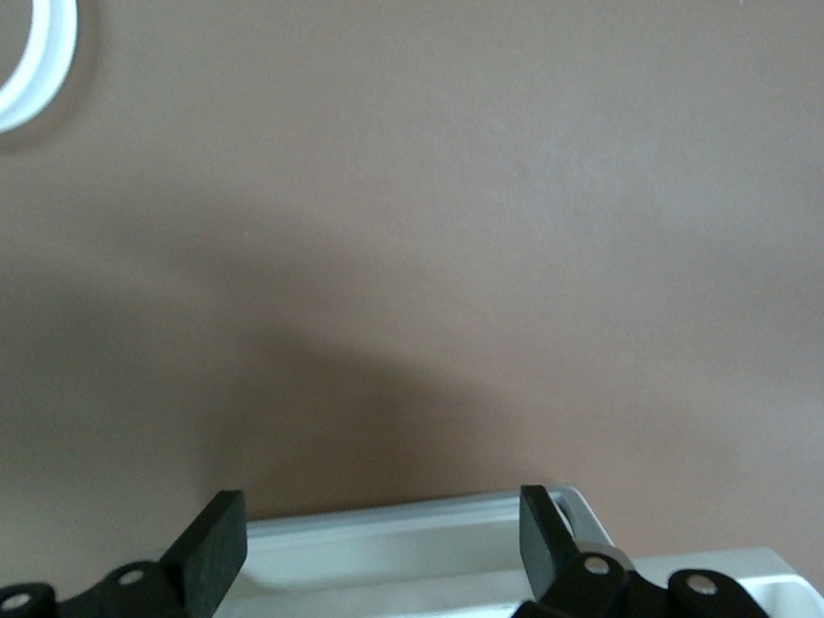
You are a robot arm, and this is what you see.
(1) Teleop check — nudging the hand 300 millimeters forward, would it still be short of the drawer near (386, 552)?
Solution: No.
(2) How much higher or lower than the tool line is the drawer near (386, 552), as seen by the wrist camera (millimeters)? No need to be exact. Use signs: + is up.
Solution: -120
